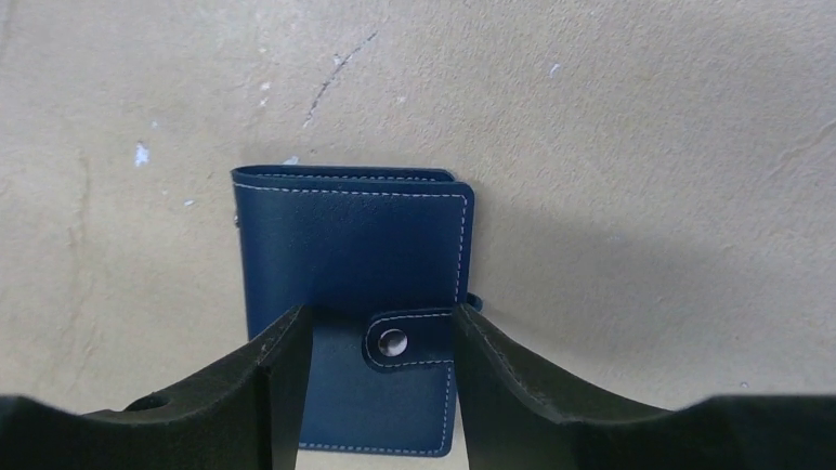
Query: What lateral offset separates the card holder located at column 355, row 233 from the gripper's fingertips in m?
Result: left 0.008
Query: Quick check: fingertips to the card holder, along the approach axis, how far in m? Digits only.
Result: 0.017
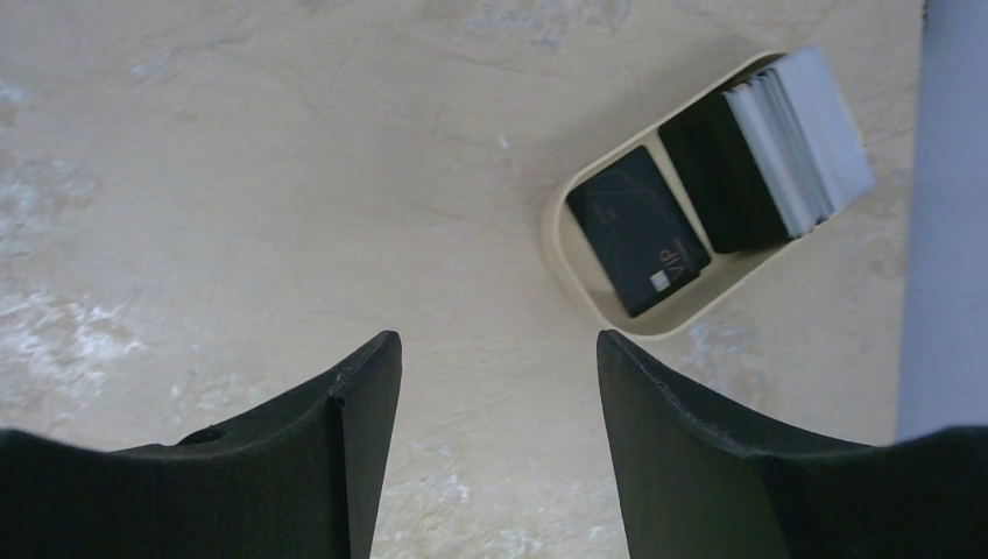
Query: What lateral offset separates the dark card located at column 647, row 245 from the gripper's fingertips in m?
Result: right 0.090
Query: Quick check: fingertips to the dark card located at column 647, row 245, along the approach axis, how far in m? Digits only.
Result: 0.132
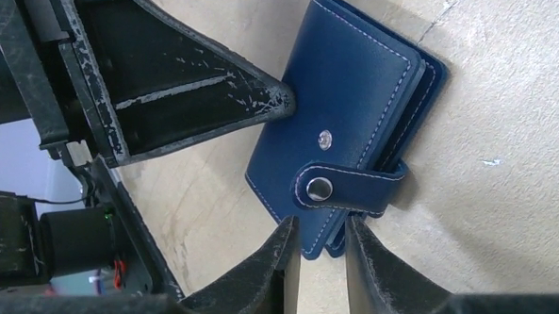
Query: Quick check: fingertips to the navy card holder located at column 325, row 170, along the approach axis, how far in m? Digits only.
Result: 0.017
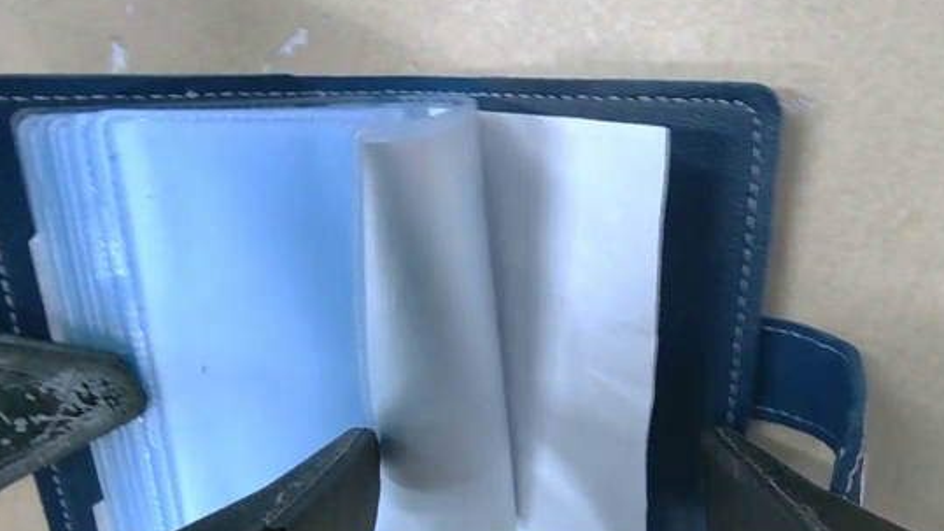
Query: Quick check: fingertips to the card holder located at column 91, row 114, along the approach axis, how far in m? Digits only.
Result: 0.029
